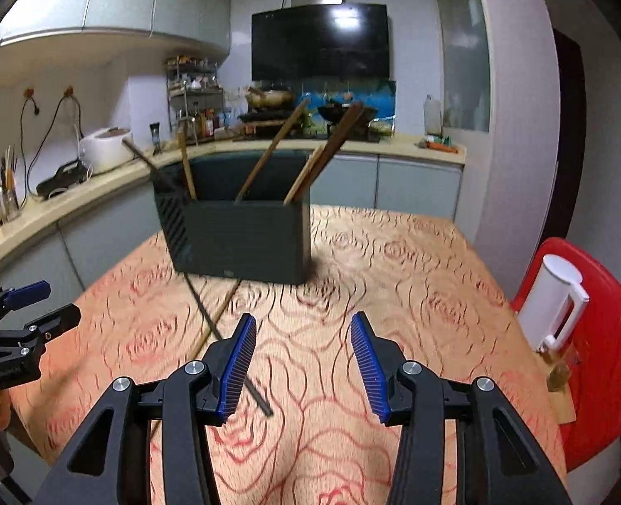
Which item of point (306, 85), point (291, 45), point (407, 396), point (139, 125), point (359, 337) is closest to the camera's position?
point (407, 396)

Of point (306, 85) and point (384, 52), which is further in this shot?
point (306, 85)

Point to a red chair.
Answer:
(605, 338)

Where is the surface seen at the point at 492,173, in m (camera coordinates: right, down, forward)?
(0.621, -0.270, 0.679)

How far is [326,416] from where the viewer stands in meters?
0.179

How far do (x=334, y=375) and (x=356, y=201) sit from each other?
1.007 meters

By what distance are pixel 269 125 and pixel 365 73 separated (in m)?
0.650

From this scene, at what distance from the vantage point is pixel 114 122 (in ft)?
3.170

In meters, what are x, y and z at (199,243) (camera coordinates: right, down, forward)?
(-0.151, -0.012, 0.326)

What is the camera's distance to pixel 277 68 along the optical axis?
49.92 inches

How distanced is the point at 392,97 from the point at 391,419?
1.678 m

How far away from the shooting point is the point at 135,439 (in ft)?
0.149

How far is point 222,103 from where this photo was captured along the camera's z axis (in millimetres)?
1532

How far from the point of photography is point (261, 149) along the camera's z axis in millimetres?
1131

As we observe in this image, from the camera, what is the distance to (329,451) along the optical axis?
0.151 m

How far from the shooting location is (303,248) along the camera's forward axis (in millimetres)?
315

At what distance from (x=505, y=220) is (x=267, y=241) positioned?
0.881 meters

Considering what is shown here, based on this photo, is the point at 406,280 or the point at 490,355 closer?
the point at 490,355
